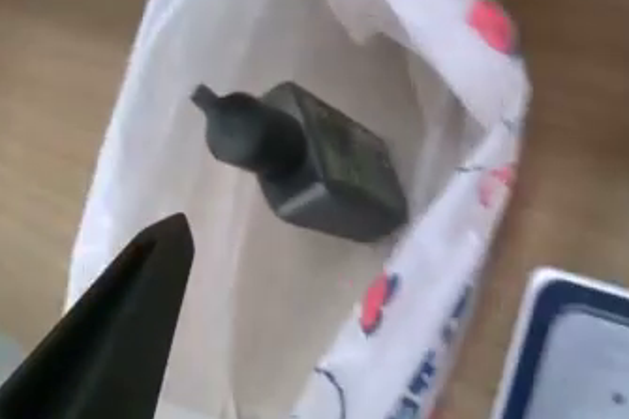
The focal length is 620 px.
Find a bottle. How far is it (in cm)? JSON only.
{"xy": [284, 136], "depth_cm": 26.7}
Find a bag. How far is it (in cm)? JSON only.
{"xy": [331, 8], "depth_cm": 33.3}
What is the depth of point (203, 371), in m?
0.364
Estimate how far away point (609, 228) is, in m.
0.313
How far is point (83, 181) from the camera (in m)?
0.496
